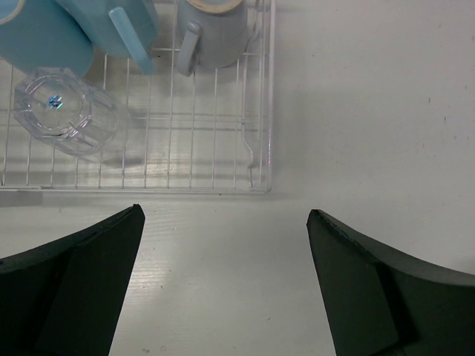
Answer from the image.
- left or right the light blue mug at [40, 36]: left
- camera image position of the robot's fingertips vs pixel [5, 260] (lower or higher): higher
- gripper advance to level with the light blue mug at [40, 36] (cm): 18.1
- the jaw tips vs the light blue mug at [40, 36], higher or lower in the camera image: lower
